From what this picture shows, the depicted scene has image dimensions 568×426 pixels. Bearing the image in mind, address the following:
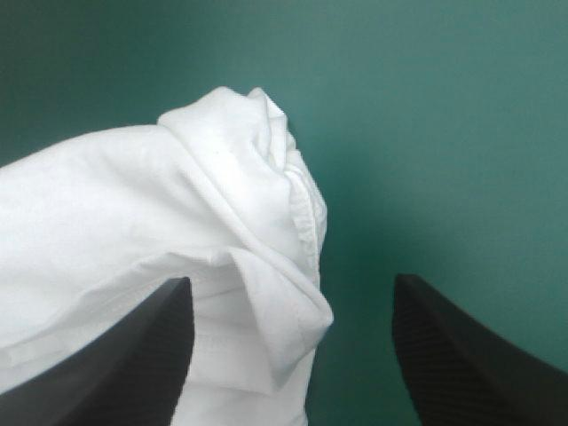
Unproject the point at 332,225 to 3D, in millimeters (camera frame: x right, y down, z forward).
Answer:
(20, 13, 177)

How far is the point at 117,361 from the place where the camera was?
7.9 cm

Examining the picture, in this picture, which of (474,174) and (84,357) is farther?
(474,174)

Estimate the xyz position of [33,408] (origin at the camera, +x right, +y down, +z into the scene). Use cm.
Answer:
(-3.6, 3.1, 6.4)

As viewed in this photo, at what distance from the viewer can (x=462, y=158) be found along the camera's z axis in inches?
6.67

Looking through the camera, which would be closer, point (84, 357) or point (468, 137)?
point (84, 357)

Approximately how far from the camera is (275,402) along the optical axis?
17.9cm

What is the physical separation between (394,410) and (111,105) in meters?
0.170

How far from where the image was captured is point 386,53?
0.171 metres

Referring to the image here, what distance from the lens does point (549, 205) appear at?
0.547 feet

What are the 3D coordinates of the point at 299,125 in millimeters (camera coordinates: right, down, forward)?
(7, -27, 176)

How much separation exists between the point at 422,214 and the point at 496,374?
0.104m

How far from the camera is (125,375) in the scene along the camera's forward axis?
77 mm

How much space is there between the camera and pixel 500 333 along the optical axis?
0.171m

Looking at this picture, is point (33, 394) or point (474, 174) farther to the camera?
point (474, 174)

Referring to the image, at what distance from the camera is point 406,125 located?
0.171 metres

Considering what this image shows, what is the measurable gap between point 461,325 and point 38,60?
0.189 meters

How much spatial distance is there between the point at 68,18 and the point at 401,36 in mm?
137

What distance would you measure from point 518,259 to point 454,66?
0.078 metres

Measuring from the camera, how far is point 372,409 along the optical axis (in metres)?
0.179

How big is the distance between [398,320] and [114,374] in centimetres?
7.1
